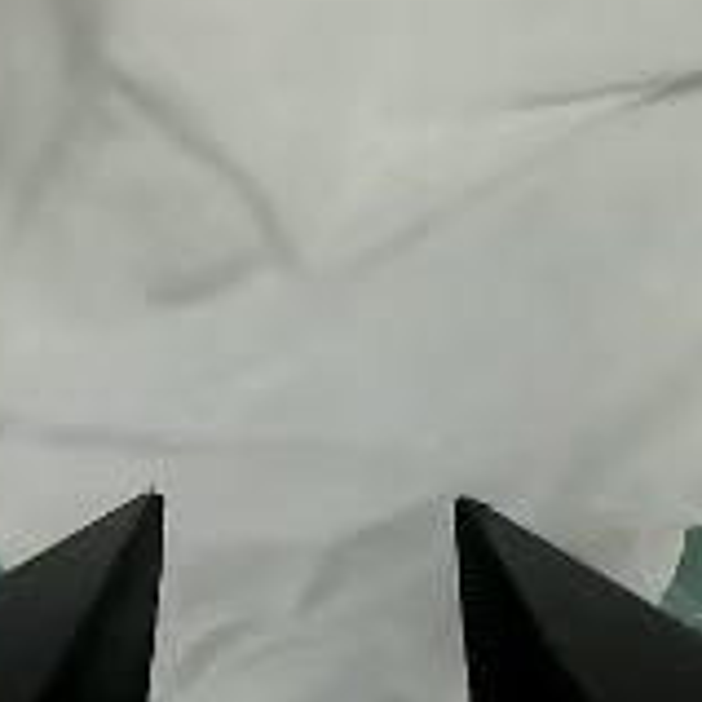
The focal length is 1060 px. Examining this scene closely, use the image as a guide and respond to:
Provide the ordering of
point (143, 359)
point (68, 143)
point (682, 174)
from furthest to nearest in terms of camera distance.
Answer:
point (682, 174) → point (143, 359) → point (68, 143)

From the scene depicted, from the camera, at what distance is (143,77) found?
197 millimetres

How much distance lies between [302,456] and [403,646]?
0.123 m

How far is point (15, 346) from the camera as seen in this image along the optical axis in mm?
221

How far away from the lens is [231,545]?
0.296m

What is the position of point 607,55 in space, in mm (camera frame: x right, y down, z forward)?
(59, -68, 246)

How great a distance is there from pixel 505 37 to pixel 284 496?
0.135 meters

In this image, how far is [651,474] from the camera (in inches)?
14.99

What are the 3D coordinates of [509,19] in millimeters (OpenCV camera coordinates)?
(34, -70, 228)

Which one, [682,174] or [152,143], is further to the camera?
[682,174]

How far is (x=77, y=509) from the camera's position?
0.850 ft

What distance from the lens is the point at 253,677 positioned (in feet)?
1.129

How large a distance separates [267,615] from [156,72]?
0.608ft

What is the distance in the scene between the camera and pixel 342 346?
0.267 metres

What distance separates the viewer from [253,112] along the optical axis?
0.212m

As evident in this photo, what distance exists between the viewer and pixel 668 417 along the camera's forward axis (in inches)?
14.18

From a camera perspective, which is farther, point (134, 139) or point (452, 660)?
point (452, 660)

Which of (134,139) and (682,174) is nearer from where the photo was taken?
(134,139)

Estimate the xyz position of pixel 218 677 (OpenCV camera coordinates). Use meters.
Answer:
(-0.042, 0.104, 0.334)

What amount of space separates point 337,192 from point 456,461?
0.376ft

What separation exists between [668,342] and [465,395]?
7.3cm

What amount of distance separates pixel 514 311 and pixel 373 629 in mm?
132

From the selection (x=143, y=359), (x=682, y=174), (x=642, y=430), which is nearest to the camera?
(x=143, y=359)
